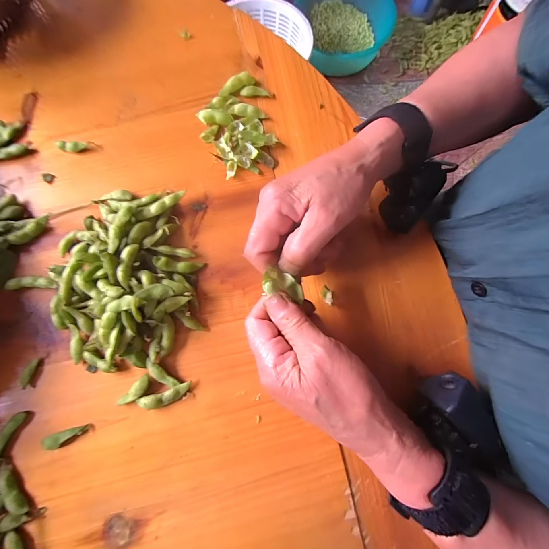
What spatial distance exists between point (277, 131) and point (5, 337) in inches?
13.16

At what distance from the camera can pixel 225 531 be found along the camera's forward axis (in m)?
0.222

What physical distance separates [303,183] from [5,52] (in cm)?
42.6

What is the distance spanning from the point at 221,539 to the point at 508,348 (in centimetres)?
26.2

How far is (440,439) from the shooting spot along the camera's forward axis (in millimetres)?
191

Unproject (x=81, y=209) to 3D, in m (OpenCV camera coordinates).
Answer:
(-0.199, -0.067, 0.286)

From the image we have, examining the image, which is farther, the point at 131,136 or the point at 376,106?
the point at 376,106

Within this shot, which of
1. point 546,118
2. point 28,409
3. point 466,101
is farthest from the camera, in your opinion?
point 28,409

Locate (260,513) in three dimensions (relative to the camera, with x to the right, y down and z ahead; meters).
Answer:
(-0.011, 0.192, 0.223)

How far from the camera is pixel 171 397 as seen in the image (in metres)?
0.241

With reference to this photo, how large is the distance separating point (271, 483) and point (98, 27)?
52.4 cm

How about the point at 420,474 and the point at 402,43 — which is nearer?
the point at 420,474

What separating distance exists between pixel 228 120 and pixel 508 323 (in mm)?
308

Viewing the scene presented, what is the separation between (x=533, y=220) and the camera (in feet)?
0.584

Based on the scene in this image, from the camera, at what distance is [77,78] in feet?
1.057

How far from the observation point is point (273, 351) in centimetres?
18.8

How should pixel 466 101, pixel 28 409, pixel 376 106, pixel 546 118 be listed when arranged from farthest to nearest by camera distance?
pixel 376 106
pixel 28 409
pixel 466 101
pixel 546 118

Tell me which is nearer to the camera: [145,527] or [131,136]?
[145,527]

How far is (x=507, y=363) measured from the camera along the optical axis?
19.7 cm

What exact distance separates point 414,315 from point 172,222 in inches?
9.75

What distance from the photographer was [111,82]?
315mm

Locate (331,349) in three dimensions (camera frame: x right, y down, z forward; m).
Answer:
(0.036, 0.048, 0.176)

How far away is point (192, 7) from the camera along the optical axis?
0.337 metres
